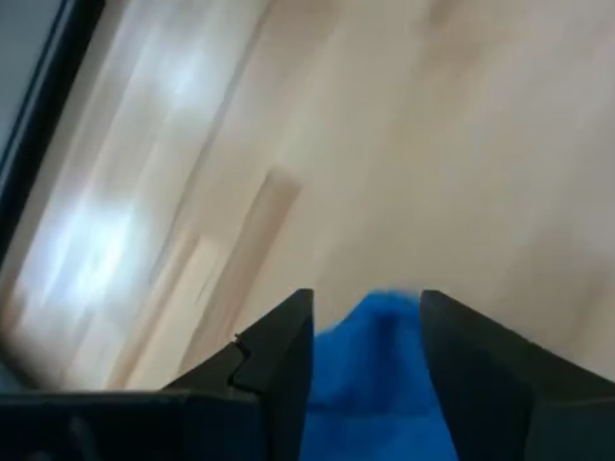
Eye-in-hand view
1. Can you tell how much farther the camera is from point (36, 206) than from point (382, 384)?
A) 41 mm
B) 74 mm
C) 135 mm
C
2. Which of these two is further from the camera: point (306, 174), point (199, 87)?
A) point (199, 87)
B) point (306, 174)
A
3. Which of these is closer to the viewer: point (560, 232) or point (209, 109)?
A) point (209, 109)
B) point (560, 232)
B
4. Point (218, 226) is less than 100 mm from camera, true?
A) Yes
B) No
B
